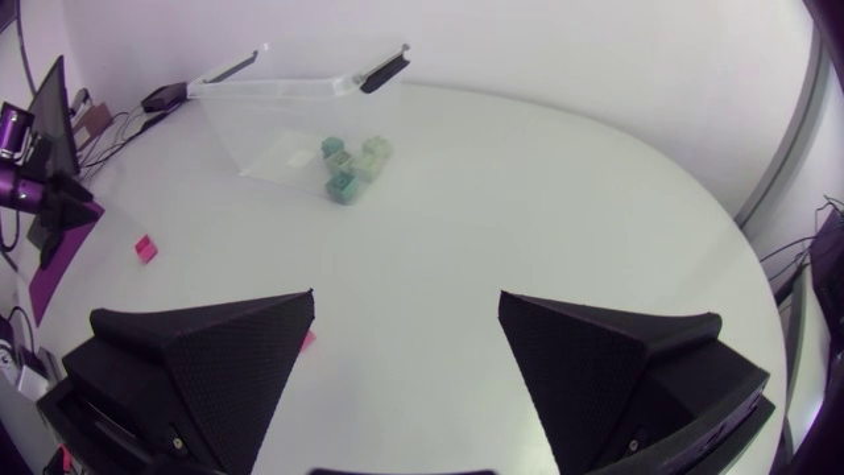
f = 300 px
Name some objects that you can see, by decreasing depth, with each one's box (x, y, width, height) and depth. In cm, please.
- green cube: [363, 136, 30, 22], 39.8 cm
- green cube: [352, 153, 34, 29], 38.5 cm
- green cube: [326, 172, 33, 33], 37.0 cm
- green cube: [326, 150, 27, 25], 33.5 cm
- green cube: [322, 137, 22, 21], 31.0 cm
- clear plastic storage box: [189, 40, 220, 163], 27.6 cm

